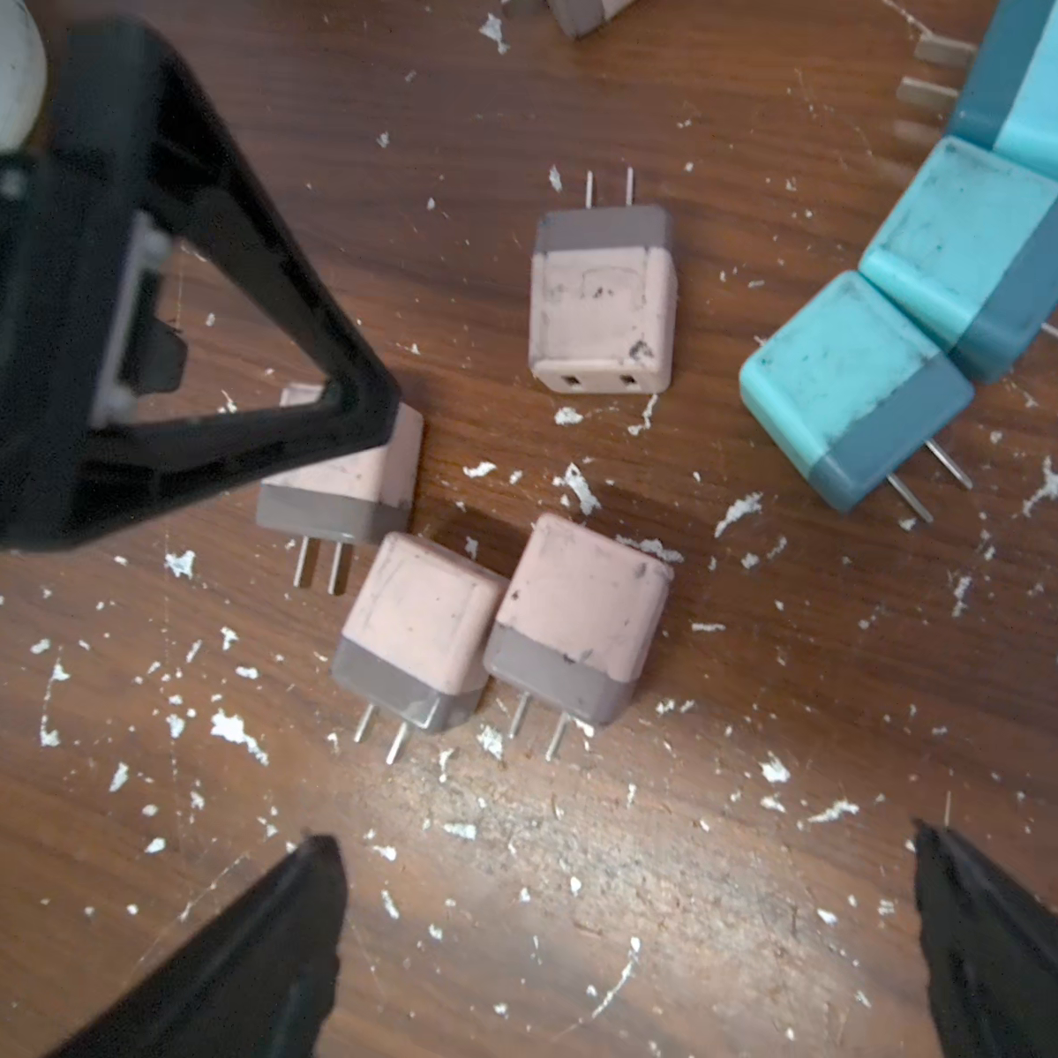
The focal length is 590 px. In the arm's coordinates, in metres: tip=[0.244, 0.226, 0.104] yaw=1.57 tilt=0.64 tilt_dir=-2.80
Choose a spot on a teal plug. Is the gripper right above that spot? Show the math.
Teal plug: at (850, 384)
Spot straight below the gripper: (677, 754)
Error right in the image ~ 0.049 m
Error up in the image ~ 0.093 m
Image right, in the arm's axes = (cos(yaw), sin(yaw)) = (cos(1.57), sin(1.57)) = (0.001, 1.000)
Image up, in the arm's axes = (-sin(yaw), cos(yaw)) = (-1.000, 0.001)
Move = error right * image right + error up * image up = 0.049 * (0.001, 1.000) + 0.093 * (-1.000, 0.001) = (-0.093, 0.049) m
New position = tip + move = (0.244, 0.226) + (-0.093, 0.049) = (0.151, 0.275) m
Length of the move = sqrt((-0.093)**2 + 0.049**2) = 0.105 m
Lined up (within 0.02 m)? 0.105 >= 0.02, so no
